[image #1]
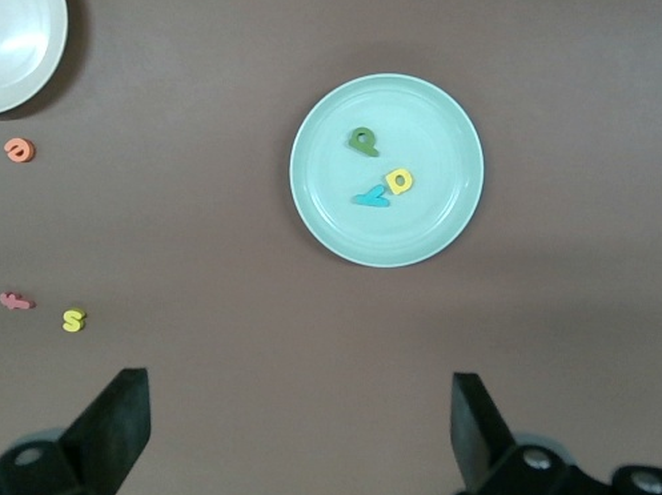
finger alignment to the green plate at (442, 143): Right 4.9 inches / up 2.8 inches.
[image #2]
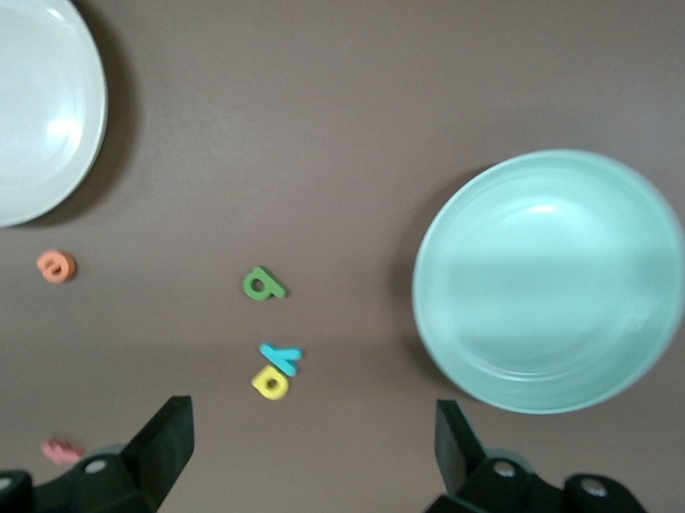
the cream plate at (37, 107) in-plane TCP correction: Left 9.1 inches / up 6.3 inches.
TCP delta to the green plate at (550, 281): Right 6.9 inches / up 0.9 inches / forward 6.4 inches.
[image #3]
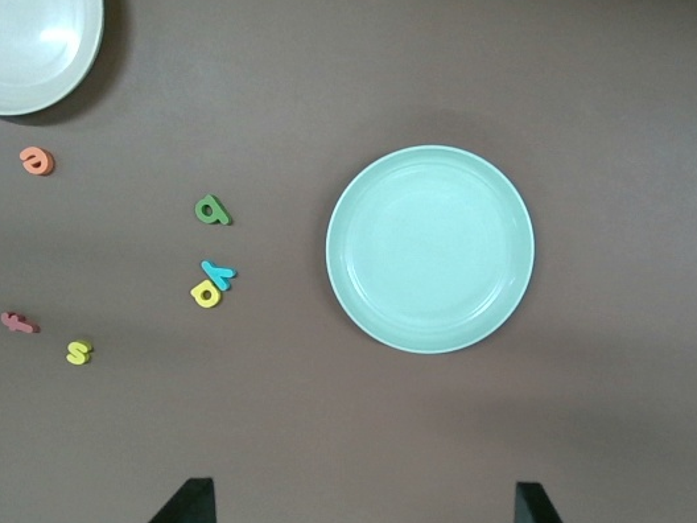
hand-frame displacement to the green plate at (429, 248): Right 1.6 inches / up 3.0 inches / forward 13.9 inches.
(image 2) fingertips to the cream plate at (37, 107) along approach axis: 7.2 inches.
